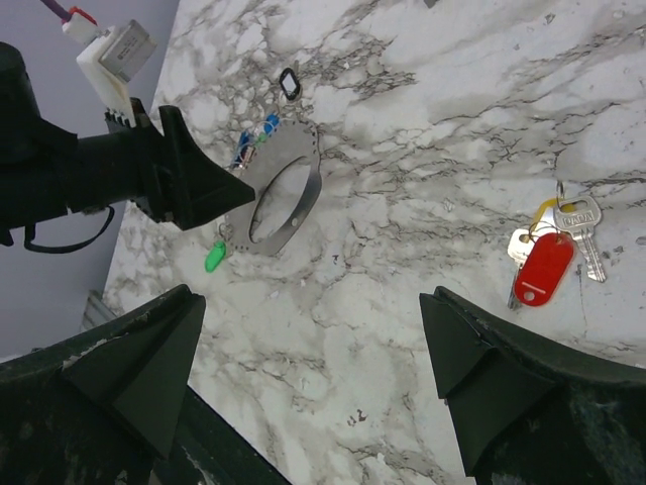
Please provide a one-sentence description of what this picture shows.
The picture shows a marble-patterned surface bearing several tagged keys and a grey metallic-looking piece with a large opening, with the dark jaws of a gripper along the lower edge and a black robotic gripper entering from the left.
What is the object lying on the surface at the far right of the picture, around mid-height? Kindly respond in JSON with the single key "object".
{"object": "a bunch of keys with coloured tags"}
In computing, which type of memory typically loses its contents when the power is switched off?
Random-access memory (RAM)
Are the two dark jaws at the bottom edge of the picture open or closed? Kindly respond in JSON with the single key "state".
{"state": "open"}
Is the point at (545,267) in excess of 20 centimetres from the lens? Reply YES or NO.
YES
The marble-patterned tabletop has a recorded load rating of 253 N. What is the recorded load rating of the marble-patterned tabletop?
The recorded load rating of the tabletop is 253 N.
